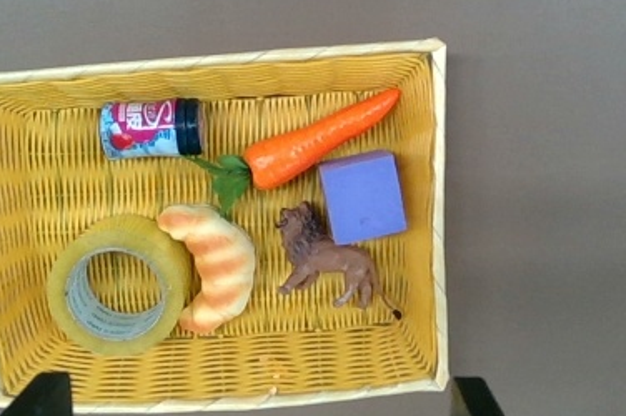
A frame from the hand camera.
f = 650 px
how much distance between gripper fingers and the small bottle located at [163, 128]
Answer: Approximately 37.2 centimeters.
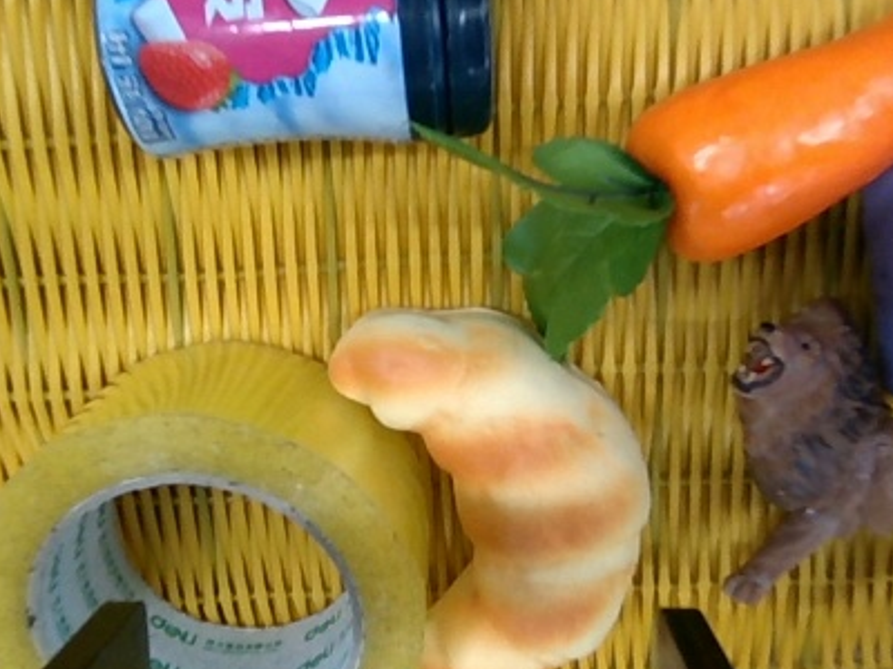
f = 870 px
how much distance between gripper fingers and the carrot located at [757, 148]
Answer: Approximately 12.4 centimeters.
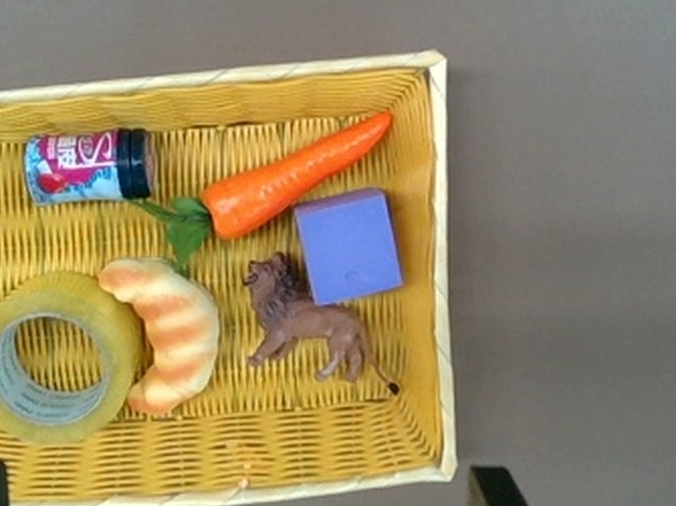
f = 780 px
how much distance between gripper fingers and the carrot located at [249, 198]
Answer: Approximately 36.8 centimeters.
